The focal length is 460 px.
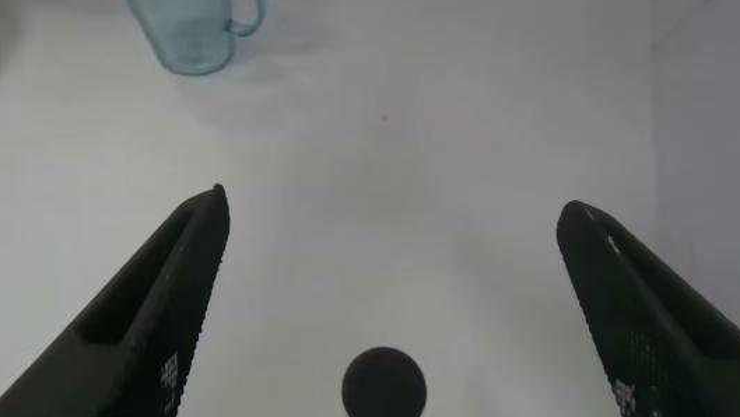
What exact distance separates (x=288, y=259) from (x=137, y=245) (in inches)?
4.43

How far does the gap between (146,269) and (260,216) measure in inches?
10.45

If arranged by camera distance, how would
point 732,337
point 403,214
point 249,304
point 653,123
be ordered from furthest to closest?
1. point 653,123
2. point 403,214
3. point 249,304
4. point 732,337

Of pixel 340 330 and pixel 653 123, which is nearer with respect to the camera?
pixel 340 330

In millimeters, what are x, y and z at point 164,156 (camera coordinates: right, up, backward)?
(-166, 42, -363)

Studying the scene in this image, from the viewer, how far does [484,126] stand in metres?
0.414

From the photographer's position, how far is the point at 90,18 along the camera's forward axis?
16.14 inches

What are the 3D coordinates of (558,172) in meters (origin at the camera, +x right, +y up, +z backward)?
(0.165, 0.031, -0.404)

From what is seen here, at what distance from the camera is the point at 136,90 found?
0.385 metres

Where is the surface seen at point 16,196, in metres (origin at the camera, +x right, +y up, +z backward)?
(-0.269, 0.009, -0.333)

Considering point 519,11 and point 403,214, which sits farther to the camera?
point 519,11

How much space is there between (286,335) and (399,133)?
0.195m

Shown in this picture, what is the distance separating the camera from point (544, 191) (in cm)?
39.5

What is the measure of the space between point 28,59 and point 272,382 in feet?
1.135

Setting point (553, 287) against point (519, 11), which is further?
point (519, 11)

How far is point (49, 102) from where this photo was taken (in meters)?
0.370

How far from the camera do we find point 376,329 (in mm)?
327

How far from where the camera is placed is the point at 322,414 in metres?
0.299

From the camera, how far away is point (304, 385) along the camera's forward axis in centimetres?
30.5

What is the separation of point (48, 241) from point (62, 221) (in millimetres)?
17

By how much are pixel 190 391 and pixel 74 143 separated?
0.721 ft

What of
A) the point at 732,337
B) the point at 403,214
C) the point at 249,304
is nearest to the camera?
the point at 732,337

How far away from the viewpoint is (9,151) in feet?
1.139
